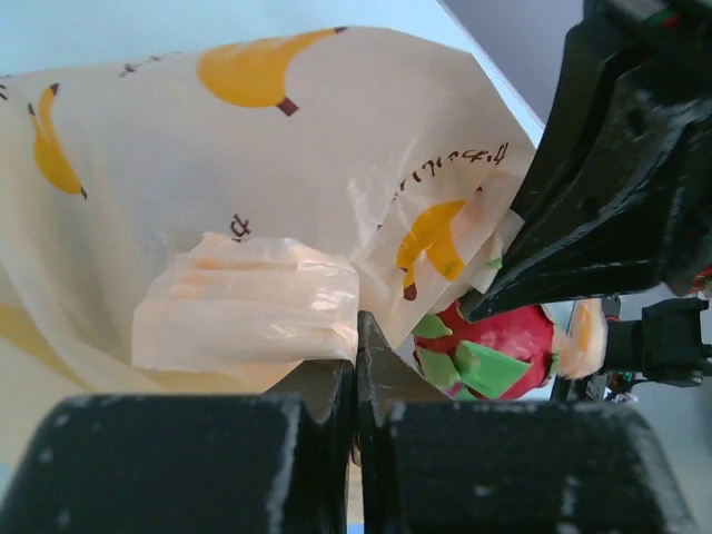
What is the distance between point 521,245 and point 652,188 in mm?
47

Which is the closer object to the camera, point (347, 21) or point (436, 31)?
point (347, 21)

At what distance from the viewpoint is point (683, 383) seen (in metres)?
0.444

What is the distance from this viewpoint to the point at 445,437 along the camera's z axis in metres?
0.033

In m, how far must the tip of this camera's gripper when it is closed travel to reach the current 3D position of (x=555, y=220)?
0.079

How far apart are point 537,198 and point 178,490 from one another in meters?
0.160

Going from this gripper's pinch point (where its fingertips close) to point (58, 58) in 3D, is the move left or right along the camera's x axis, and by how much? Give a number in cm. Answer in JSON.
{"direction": "left", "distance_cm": 19.5}

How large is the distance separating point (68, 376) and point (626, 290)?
0.967 feet

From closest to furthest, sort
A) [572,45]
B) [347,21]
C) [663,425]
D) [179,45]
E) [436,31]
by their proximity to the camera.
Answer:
[572,45]
[179,45]
[347,21]
[436,31]
[663,425]

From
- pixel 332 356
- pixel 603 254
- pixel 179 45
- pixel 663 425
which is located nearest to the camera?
pixel 332 356

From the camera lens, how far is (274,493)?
0.103ft

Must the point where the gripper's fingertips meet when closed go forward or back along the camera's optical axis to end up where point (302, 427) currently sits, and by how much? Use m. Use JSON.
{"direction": "back", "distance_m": 0.110}

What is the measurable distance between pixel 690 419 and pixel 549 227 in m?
0.733

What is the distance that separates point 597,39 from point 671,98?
1.27 inches

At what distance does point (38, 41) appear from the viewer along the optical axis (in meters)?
0.280

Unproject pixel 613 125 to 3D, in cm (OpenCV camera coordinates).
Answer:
(7.6, -4.1, 13.0)

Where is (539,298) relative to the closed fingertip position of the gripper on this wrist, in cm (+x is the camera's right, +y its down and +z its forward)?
(7.9, -0.3, 3.8)

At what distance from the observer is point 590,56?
13.1 cm

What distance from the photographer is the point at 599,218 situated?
0.141 m

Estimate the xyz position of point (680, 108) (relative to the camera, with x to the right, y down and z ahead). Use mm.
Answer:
(80, -38, 108)

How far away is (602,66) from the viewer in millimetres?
127

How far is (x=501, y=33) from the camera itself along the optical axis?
0.593 m

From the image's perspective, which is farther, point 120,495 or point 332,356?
point 332,356

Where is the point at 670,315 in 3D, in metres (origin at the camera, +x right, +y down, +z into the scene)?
(0.327, 0.055, 0.453)

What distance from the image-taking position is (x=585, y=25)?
5.25 inches

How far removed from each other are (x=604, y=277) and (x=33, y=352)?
0.967ft

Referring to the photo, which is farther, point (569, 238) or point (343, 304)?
point (569, 238)
